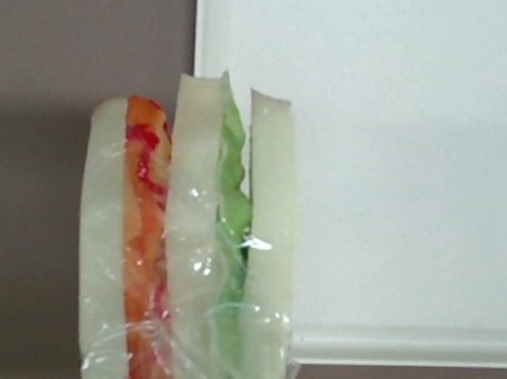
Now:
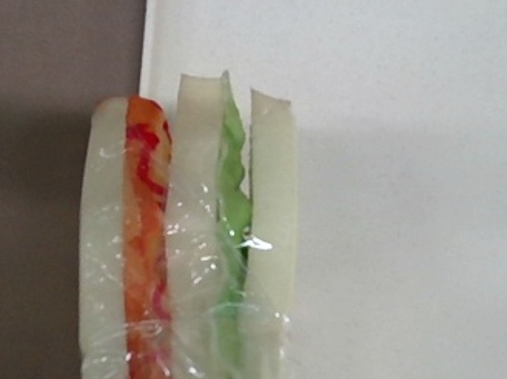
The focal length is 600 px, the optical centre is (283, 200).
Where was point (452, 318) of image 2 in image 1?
[443, 206]
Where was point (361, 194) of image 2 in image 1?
[368, 110]
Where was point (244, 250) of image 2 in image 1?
moved
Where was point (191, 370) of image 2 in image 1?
moved
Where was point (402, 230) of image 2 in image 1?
[402, 137]
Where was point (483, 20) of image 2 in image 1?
out of view
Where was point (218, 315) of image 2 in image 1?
moved
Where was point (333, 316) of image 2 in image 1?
[350, 208]
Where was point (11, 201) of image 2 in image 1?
hidden
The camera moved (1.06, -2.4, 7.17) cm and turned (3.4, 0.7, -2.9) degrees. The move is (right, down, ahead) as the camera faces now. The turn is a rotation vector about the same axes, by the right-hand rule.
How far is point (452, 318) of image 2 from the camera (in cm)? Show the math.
In image 1: (443, 206)
Lens distortion: small
Without the rotation = (443, 206) rotated by (-3.4, -0.7, 2.9) degrees = (434, 249)
Disparity in y = 249 - 318 = -69 px
Pixels from centre = 249 - 200 = 49 px
Depth = (focal length * move down - pixels from centre * move ahead) / disparity = (600 * (-2.4) - 49 * 7.17) / (-69) = (-1440 - 351.33) / (-69) = -1791.33 / (-69) = 26.0 cm
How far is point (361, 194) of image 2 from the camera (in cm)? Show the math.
In image 1: (368, 110)
Lens distortion: small
Without the rotation = (368, 110) rotated by (-3.4, -0.7, 2.9) degrees = (363, 150)
Disparity in y = 150 - 194 = -44 px
Pixels from centre = 150 - 200 = -50 px
Depth = (focal length * move down - pixels from centre * move ahead) / disparity = (600 * (-2.4) - (-50) * 7.17) / (-44) = (-1440 - (-358.5)) / (-44) = -1081.5 / (-44) = 24.6 cm
